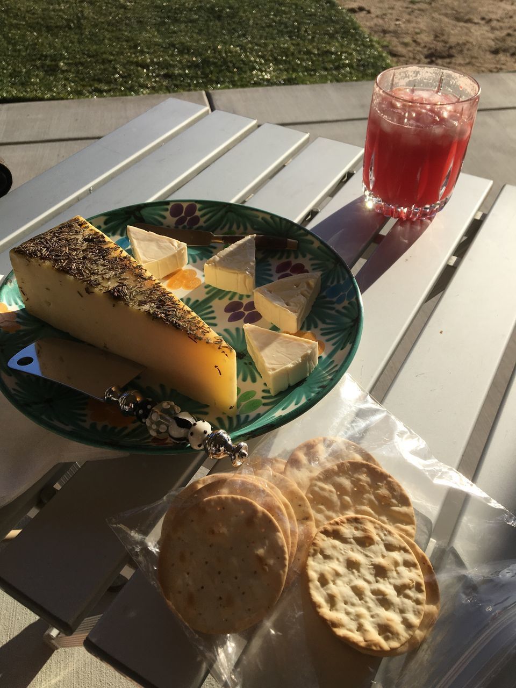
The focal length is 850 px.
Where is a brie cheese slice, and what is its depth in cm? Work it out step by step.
Position in the image: (280, 356)
Endpoints: (243, 331), (310, 372)
Size in pixels = sqrt((310 - 243)**2 + (372 - 331)**2) = 79 px
Physical size ~ 4.8 cm
Distance = focal length * physical size / size in pixels = 850 * 4.8 / 79 = 51.6 cm
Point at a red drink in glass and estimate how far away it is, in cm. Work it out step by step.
Position in the image: (417, 140)
Endpoints: (395, 216), (436, 68)
Size in pixels = sqrt((436 - 395)**2 + (216 - 68)**2) = 154 px
Physical size ~ 11.3 cm
Distance = focal length * physical size / size in pixels = 850 * 11.3 / 154 = 62.4 cm
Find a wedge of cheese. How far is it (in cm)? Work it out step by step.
Position in the image: (122, 311)
Endpoints: (24, 243), (235, 387)
Size in pixels = sqrt((235 - 24)**2 + (387 - 243)**2) = 255 px
Physical size ~ 16.7 cm
Distance = focal length * physical size / size in pixels = 850 * 16.7 / 255 = 55.7 cm
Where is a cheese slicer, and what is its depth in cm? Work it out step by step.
Position in the image: (108, 388)
Endpoints: (28, 345), (245, 457)
Size in pixels = sqrt((245 - 28)**2 + (457 - 345)**2) = 244 px
Physical size ~ 14.3 cm
Distance = focal length * physical size / size in pixels = 850 * 14.3 / 244 = 49.8 cm
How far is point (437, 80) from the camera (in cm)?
63.7
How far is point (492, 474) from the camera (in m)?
0.505
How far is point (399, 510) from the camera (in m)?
0.460
